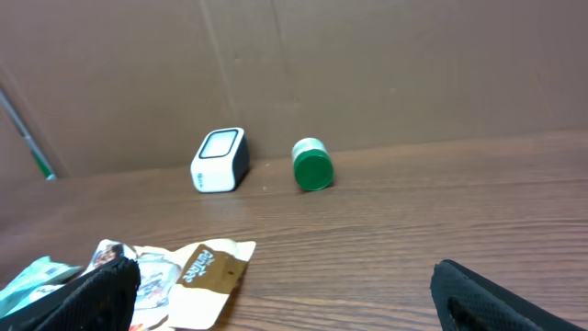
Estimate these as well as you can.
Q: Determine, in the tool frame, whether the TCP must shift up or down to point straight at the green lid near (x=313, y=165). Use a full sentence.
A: In the end effector's frame, the vertical direction toward the green lid near (x=313, y=165) is down.
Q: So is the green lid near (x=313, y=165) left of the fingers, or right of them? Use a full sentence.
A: With respect to the fingers, the green lid near (x=313, y=165) is located on the right.
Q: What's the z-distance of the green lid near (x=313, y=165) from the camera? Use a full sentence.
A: Along the camera's viewing axis, the green lid near (x=313, y=165) is 48.9 centimetres out.
